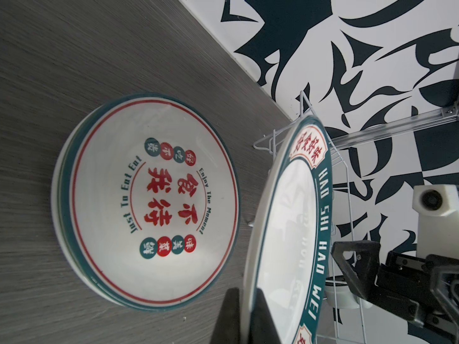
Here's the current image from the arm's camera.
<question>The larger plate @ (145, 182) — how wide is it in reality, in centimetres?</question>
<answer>20.4cm</answer>
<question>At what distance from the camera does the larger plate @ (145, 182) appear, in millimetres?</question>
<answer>220mm</answer>
